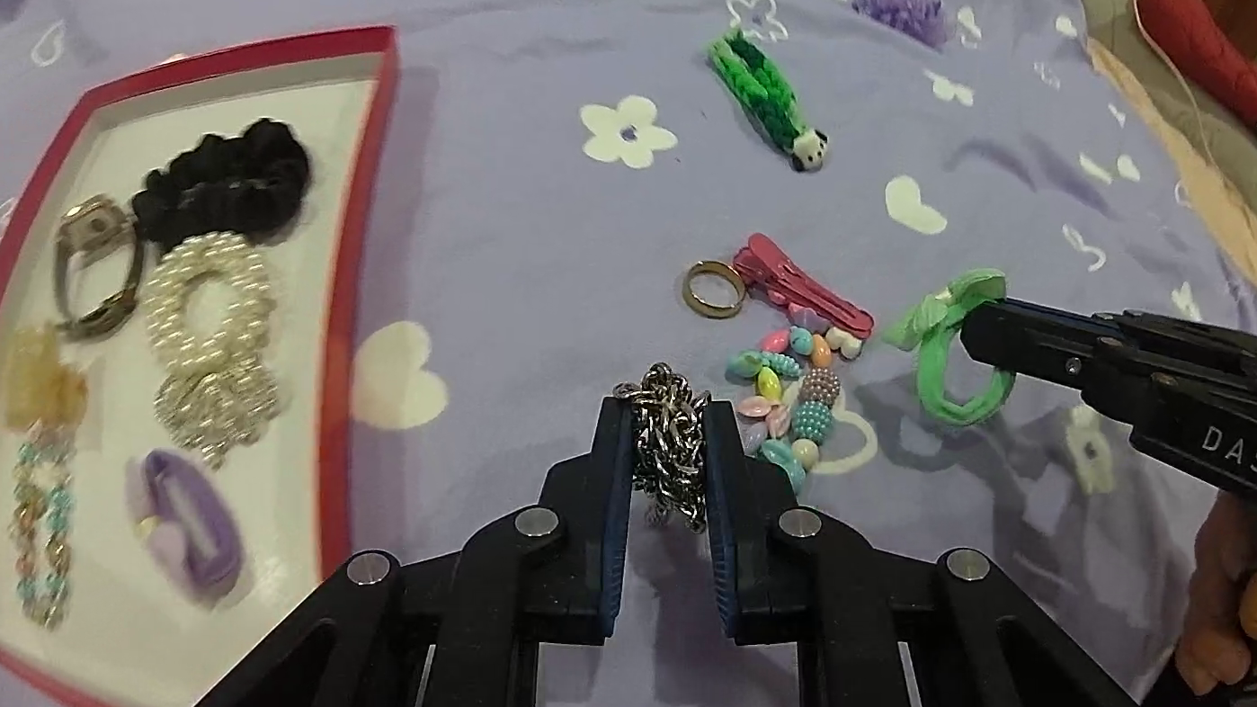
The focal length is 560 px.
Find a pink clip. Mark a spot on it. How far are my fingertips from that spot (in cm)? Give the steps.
Where the fingertips would meet: pixel (664, 421), depth ≈ 13.1 cm
Pink clip: pixel (762, 264), depth ≈ 20.1 cm
Ahead = object depth − fingertip depth = 20.1 − 13.1 = 7.0 cm
Right of the fingertips ≈ 3.6 cm
Down from the fingertips ≈ -4.0 cm
Straight-line distance = √(ahead² + right² + down²) = √(7.0² + 3.6² + (-4.0)²) = 8.8 cm
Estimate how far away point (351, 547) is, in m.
0.123
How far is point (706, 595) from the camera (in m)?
0.135
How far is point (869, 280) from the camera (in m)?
0.223
